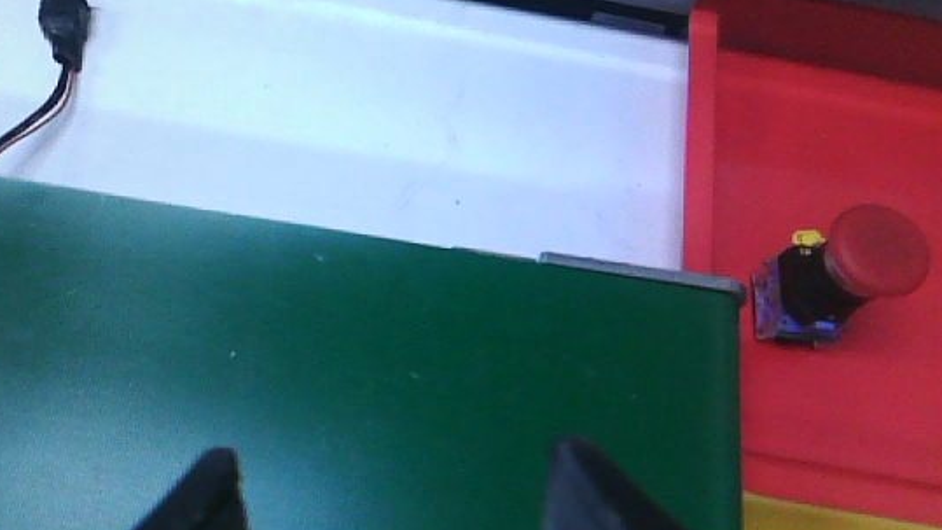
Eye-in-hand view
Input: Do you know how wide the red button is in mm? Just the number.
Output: 38
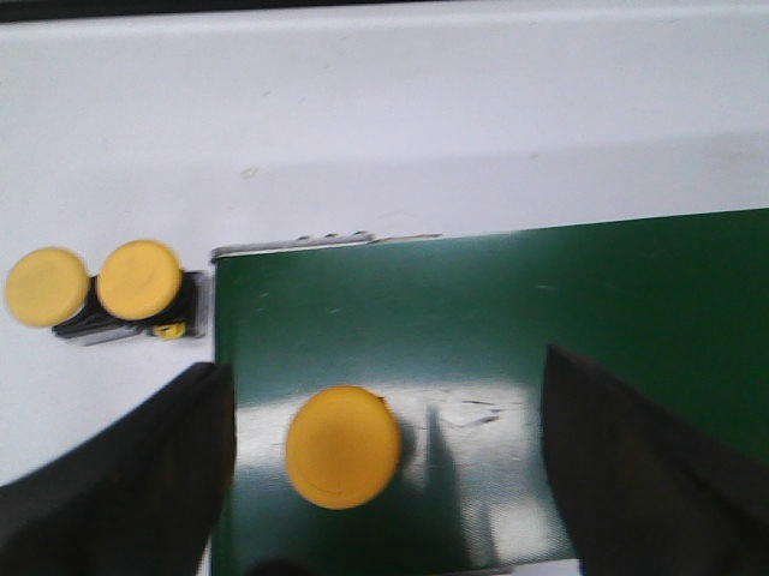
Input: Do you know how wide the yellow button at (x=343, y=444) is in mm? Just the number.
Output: 39
